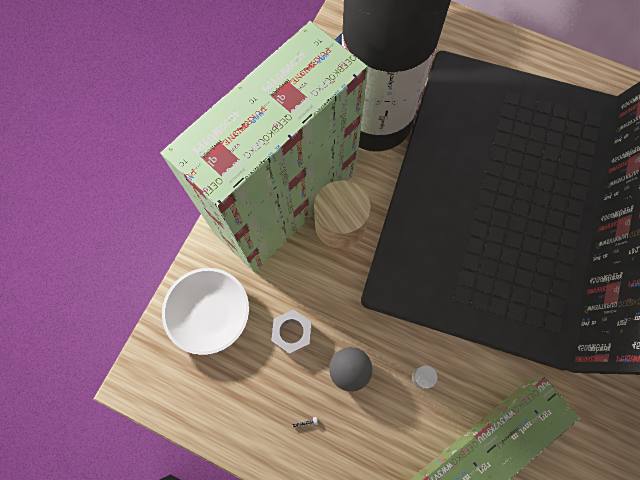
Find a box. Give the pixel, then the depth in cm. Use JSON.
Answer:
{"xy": [274, 144], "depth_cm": 39.5}

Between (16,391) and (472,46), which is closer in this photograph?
(472,46)

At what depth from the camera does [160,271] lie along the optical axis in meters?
1.208

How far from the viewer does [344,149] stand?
51.5 cm

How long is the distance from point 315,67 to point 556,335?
0.360 meters

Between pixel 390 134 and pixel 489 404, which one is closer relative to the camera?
pixel 489 404

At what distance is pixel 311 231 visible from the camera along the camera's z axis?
588mm

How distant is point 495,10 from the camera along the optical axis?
0.970 metres

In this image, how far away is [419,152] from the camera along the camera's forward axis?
0.602 metres

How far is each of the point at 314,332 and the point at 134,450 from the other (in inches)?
29.20

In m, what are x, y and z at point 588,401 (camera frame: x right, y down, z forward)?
(0.270, 0.162, 0.532)

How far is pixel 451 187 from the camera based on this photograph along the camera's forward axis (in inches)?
23.19

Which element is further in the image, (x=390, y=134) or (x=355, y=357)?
(x=390, y=134)

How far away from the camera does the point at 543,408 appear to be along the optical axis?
49.5 cm

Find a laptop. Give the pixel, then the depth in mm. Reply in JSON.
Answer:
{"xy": [518, 218], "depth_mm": 576}

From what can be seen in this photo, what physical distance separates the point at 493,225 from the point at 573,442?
0.755 ft

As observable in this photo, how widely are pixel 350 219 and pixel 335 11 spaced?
30.6 centimetres

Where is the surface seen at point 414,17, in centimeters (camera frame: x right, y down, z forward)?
(7.2, -16.9, 40.3)

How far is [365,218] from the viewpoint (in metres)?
0.534
